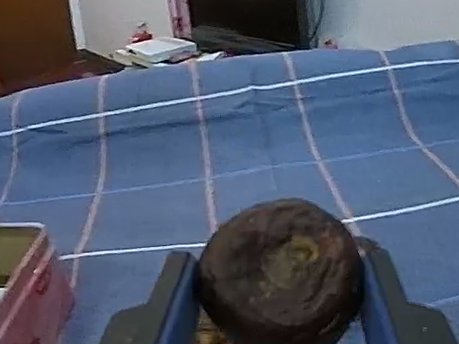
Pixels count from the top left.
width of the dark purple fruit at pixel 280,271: 1.4 in.
